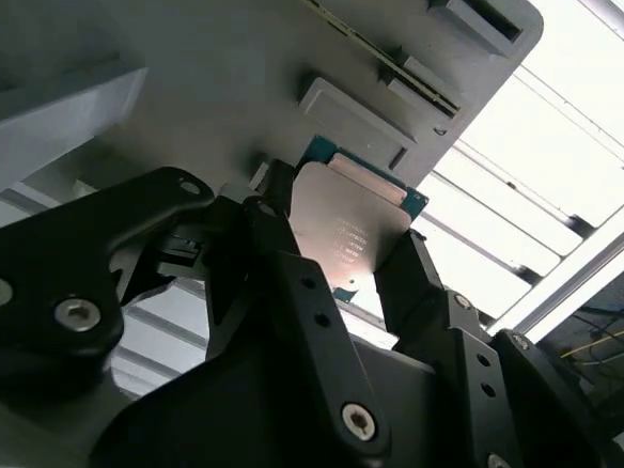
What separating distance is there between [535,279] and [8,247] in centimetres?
26.4

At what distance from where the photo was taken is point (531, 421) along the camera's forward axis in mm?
94

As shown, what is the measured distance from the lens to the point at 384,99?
0.650 feet

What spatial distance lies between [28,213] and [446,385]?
24.8 centimetres

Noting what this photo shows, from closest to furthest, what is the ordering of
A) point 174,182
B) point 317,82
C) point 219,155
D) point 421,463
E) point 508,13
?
1. point 421,463
2. point 174,182
3. point 508,13
4. point 317,82
5. point 219,155

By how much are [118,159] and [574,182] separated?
0.240m

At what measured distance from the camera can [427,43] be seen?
18.6cm

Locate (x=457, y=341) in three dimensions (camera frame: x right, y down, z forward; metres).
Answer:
(0.033, 0.024, 0.095)

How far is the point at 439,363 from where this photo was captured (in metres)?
0.094

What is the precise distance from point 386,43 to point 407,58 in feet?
0.074

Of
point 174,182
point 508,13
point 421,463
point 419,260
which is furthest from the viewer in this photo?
point 508,13

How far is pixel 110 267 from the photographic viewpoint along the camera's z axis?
0.077 metres

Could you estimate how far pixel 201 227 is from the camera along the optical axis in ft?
0.337

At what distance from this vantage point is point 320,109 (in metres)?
0.191

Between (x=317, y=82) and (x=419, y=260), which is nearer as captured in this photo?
(x=419, y=260)

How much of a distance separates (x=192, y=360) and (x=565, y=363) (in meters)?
1.464

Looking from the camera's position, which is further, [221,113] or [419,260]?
[221,113]

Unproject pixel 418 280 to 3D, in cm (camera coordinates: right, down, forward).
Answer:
(3.3, 1.4, 13.0)

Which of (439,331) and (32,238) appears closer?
(32,238)

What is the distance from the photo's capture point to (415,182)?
219mm

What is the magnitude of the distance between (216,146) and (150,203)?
0.125 meters

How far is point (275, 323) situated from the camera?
80 mm

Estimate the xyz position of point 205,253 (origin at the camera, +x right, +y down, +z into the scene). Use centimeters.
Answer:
(-2.7, 0.5, 10.7)
